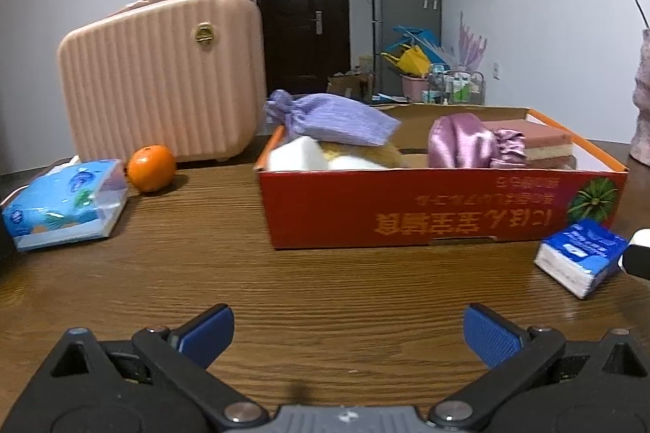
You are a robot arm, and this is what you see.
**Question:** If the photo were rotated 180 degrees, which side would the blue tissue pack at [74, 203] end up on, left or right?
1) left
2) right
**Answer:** 2)

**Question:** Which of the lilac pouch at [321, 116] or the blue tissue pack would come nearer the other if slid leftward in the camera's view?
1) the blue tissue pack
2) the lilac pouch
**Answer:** 2)

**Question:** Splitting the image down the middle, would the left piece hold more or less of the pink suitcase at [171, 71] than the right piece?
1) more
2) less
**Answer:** 1)

